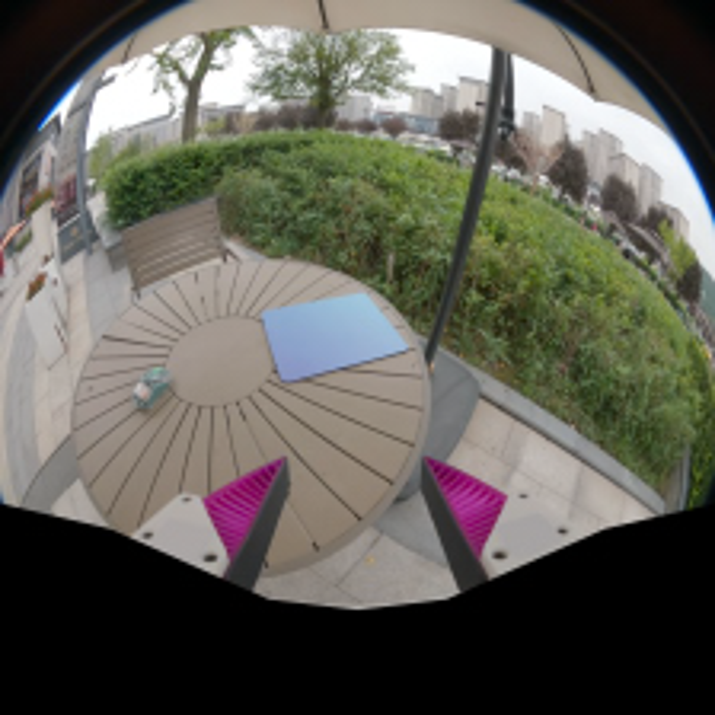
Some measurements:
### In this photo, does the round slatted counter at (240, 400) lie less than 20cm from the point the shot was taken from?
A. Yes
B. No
B.

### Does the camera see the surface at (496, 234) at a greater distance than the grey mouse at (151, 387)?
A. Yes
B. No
A.

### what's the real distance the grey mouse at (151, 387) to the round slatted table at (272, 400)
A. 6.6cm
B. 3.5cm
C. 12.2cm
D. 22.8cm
D.

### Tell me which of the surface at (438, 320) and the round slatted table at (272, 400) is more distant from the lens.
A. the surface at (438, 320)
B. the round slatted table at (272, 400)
A.

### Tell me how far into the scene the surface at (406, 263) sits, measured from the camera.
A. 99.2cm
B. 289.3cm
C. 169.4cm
C.

